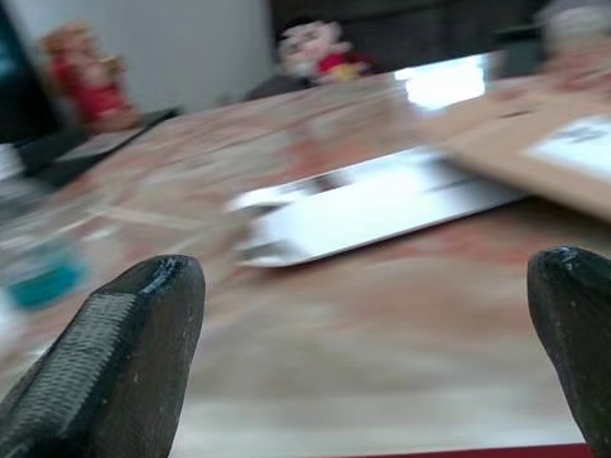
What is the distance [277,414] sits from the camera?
23.9 cm

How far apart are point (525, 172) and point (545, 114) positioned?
10.7 centimetres

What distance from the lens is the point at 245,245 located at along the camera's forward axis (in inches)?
14.74

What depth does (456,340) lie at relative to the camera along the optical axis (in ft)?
0.83

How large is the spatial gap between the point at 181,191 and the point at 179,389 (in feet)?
1.67

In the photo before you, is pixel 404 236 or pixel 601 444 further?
pixel 404 236

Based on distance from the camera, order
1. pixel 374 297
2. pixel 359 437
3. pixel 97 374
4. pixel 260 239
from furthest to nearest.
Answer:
pixel 260 239, pixel 374 297, pixel 359 437, pixel 97 374

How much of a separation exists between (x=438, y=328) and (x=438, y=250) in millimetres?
77

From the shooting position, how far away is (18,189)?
0.32 m

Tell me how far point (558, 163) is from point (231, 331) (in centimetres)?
24.3

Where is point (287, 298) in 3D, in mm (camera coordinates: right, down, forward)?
(-11, 43, 318)

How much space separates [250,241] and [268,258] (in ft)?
0.10

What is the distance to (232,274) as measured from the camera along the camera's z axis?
0.37 metres

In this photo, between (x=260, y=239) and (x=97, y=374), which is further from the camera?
(x=260, y=239)

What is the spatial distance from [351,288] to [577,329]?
0.762 feet

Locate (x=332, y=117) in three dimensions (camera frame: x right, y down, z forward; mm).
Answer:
(38, -154, 707)

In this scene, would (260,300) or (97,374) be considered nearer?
(97,374)

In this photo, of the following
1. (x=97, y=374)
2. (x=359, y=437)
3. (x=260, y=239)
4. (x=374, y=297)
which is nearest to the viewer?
(x=97, y=374)

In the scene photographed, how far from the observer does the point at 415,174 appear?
1.307 feet

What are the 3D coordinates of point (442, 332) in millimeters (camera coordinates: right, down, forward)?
(70, 53, 259)

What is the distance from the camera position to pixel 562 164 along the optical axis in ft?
1.11

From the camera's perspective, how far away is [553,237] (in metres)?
0.31

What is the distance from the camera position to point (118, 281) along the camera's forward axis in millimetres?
81
